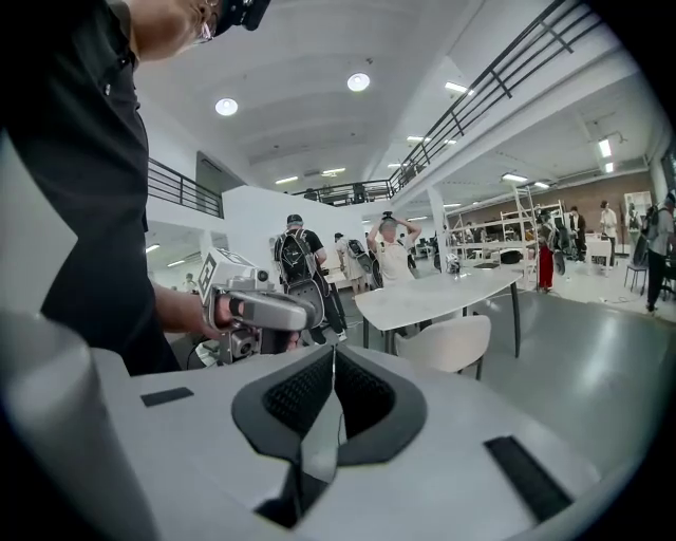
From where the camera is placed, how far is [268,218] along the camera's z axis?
3967 mm

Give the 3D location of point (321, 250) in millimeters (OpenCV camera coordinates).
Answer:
(-176, -183, 1702)

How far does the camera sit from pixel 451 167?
8.581 ft

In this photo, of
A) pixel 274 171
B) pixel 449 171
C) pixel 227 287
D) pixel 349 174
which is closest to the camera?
pixel 227 287

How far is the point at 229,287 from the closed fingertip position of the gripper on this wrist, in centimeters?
15.6

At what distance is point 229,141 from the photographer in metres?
3.999

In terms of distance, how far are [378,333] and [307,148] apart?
23.058 ft

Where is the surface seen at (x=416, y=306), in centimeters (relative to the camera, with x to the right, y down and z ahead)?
(41.7, 20.7, 78.4)

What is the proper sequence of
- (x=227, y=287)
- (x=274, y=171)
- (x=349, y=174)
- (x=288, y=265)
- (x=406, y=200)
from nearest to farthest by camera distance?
(x=227, y=287), (x=288, y=265), (x=406, y=200), (x=274, y=171), (x=349, y=174)

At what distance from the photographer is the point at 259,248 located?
4.026 m

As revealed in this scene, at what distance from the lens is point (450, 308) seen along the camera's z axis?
66.4cm

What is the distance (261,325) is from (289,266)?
1.403m

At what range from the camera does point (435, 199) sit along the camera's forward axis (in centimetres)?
356.0

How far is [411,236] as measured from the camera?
6.144 feet

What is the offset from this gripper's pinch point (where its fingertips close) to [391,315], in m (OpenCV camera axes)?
(0.277, 0.187, 0.660)

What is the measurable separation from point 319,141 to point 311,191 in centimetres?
213.9

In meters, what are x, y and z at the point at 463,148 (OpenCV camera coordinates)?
(2.324, -2.220, 2.083)

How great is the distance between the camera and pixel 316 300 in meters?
1.523

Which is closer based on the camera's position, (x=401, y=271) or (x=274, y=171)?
(x=401, y=271)

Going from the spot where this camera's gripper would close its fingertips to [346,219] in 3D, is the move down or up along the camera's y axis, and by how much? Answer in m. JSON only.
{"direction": "up", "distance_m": 1.423}

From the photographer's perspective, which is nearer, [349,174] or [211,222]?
[211,222]

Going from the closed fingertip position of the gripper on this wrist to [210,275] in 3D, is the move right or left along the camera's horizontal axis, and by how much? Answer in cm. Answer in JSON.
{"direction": "left", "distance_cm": 16.4}

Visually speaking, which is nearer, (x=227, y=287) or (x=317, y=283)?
(x=227, y=287)

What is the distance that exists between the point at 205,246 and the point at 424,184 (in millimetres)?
5870

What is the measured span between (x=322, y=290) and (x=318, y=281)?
0.107 meters

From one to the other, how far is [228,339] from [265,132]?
6589mm

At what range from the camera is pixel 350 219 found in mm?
4400
